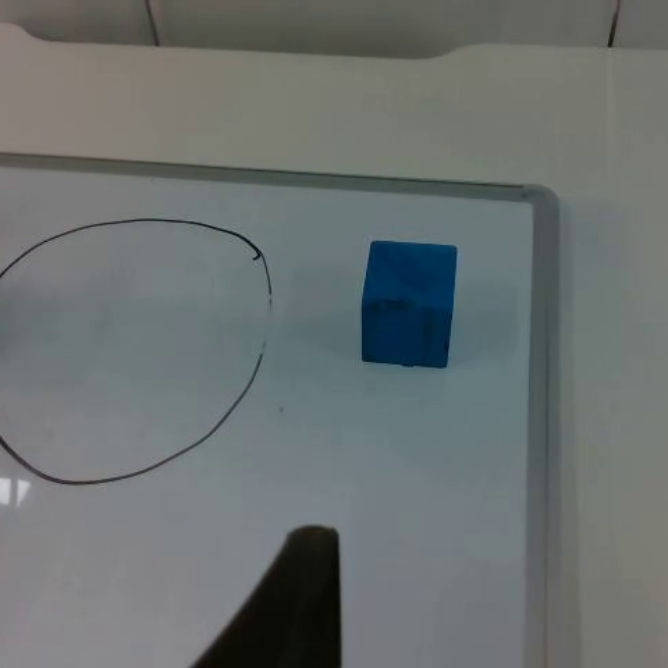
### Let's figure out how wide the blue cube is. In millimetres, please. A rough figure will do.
About 48 millimetres across.

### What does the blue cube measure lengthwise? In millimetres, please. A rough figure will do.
Roughly 68 millimetres at its longest.

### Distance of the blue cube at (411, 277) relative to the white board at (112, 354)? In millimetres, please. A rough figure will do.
That's roughly 181 millimetres.

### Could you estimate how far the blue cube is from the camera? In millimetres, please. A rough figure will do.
Roughly 456 millimetres.

